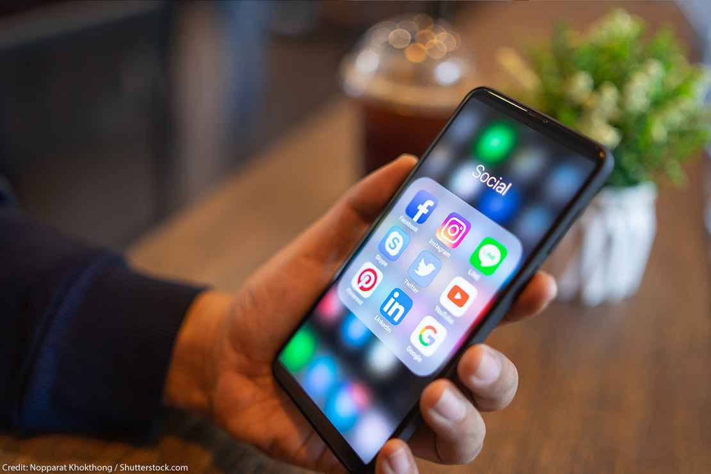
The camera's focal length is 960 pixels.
<question>Width of the phone screen please.
(1) 0.030 meters (2) 0.115 meters (3) 0.227 meters (4) 0.059 meters</question>
<answer>(4) 0.059 meters</answer>
<question>How long is the phone screen?
(1) 0.658 meters (2) 0.317 meters (3) 0.153 meters (4) 0.074 meters</question>
<answer>(3) 0.153 meters</answer>
<question>What distance separates the phone screen located at (x=430, y=271) from the white ceramic pot located at (x=608, y=246)?
(1) 1.136 meters (2) 0.637 meters (3) 0.357 meters (4) 0.200 meters</question>
<answer>(4) 0.200 meters</answer>
<question>the depth at the phone screen?
(1) 0.411 meters (2) 0.231 meters (3) 1.309 meters (4) 0.734 meters</question>
<answer>(1) 0.411 meters</answer>
<question>Guess how far the white ceramic pot is from the lens.
(1) 0.572 meters (2) 1.346 meters (3) 0.878 meters</question>
<answer>(1) 0.572 meters</answer>
<question>What's the physical length of the white ceramic pot?
(1) 0.084 meters (2) 0.048 meters</question>
<answer>(1) 0.084 meters</answer>
